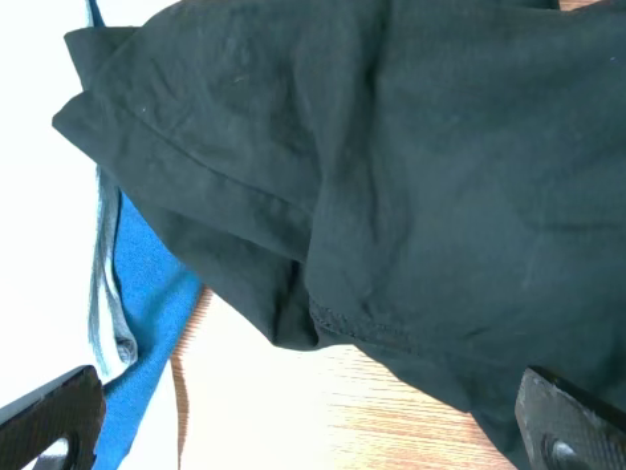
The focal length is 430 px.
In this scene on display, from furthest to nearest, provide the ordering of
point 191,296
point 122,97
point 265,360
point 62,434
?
1. point 265,360
2. point 191,296
3. point 122,97
4. point 62,434

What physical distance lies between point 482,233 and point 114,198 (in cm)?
20.0

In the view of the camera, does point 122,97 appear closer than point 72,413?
No

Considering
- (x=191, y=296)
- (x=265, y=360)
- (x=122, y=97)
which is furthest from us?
(x=265, y=360)

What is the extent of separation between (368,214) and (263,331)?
9.0 centimetres

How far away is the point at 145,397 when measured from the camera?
26.2cm

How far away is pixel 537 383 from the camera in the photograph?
0.286 feet

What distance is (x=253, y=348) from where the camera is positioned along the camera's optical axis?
275mm

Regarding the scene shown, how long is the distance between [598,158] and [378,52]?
0.133 metres

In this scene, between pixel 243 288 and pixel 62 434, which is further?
pixel 243 288

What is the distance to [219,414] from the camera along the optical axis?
0.282 m

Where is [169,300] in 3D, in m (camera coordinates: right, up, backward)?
(-0.083, -0.038, -0.249)

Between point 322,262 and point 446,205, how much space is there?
74 millimetres

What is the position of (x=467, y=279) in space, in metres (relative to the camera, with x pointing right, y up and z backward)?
(0.084, -0.024, -0.232)

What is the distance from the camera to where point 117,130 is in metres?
0.224

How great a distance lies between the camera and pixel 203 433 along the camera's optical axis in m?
0.285

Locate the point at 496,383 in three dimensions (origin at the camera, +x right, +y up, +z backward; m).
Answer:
(0.105, -0.085, -0.246)

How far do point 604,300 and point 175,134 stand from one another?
250mm

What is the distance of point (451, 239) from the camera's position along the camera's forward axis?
0.761 ft

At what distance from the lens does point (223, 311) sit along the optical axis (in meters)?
0.275

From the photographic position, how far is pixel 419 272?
23.5cm

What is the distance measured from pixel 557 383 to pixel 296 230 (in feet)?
0.558

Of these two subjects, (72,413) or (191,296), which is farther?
(191,296)
